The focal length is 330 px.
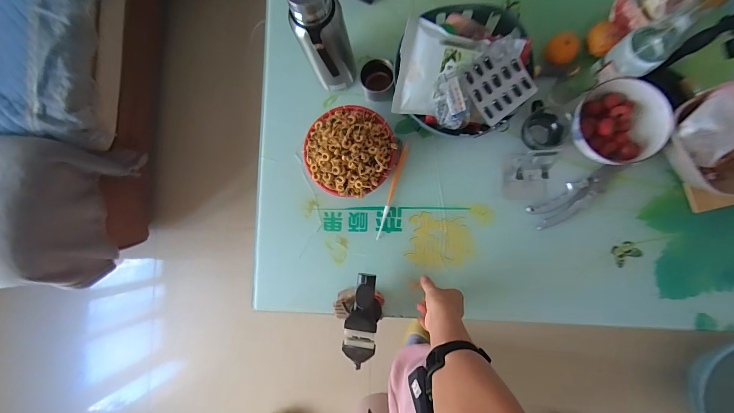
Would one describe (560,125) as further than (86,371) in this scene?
No

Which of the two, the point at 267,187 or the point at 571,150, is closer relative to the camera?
the point at 571,150

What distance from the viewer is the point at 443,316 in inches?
18.50

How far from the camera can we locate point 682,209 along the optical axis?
24.03 inches

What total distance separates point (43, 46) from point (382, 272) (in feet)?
3.218

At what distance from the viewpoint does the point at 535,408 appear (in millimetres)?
1046

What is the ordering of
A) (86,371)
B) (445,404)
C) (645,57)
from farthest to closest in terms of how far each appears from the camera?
(86,371) > (645,57) > (445,404)

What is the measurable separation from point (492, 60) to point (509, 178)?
0.228m

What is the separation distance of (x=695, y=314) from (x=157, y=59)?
1.624 metres

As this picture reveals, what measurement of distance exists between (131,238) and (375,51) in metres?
0.928

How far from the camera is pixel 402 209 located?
0.676 metres

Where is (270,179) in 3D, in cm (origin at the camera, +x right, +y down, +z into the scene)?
(-20.9, -5.9, 71.2)

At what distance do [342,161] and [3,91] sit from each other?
36.61 inches

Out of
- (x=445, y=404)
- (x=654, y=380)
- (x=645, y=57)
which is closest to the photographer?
(x=445, y=404)

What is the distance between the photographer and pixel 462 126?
2.001ft

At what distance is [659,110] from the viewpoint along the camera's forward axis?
22.33 inches

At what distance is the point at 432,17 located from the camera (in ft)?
2.107

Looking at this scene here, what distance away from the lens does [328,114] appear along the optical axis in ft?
2.119

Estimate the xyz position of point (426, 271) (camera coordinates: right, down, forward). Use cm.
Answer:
(12.0, 13.1, 66.1)

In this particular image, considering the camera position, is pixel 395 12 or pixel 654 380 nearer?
pixel 395 12

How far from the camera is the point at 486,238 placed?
2.172 feet

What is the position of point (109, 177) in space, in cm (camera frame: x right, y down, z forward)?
(-71.9, -8.0, 91.4)

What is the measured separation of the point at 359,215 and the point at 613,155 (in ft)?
1.590
